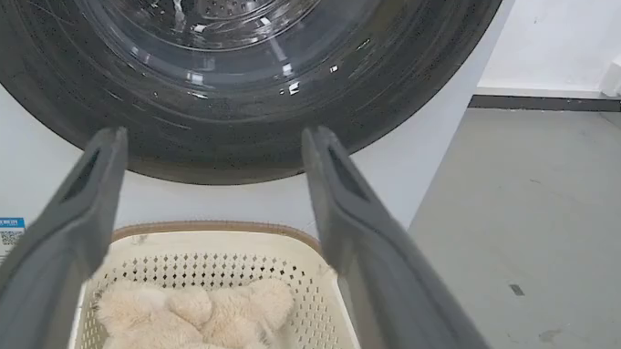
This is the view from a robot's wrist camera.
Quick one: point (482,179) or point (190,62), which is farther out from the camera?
point (482,179)

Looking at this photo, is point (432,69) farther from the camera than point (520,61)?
No

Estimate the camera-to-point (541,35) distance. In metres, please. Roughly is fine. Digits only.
1.18

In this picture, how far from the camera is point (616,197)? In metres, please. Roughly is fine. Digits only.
1.08

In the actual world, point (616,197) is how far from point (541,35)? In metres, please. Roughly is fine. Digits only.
0.41

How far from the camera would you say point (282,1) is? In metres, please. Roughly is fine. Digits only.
0.48

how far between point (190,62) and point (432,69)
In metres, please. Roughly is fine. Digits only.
0.25

